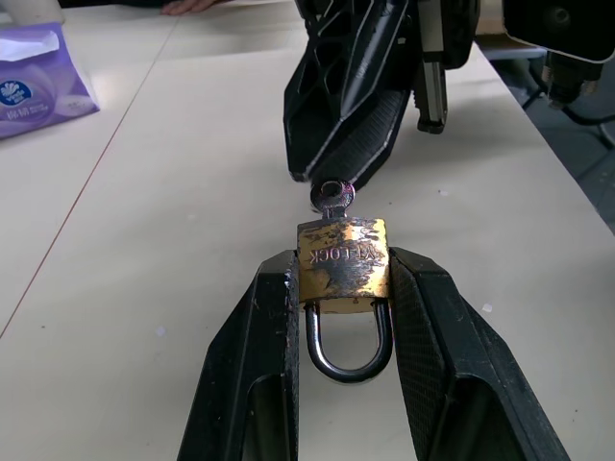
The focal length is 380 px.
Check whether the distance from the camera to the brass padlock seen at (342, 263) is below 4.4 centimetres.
no
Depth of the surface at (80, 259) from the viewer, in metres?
Depth: 0.254 metres.
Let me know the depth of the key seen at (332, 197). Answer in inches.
About 4.0 inches.
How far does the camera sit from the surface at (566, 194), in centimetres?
Maybe 26.1 centimetres.
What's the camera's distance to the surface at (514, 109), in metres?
Its depth is about 0.338 metres.
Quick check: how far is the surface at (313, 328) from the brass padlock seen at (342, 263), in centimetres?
Approximately 1.8 centimetres.
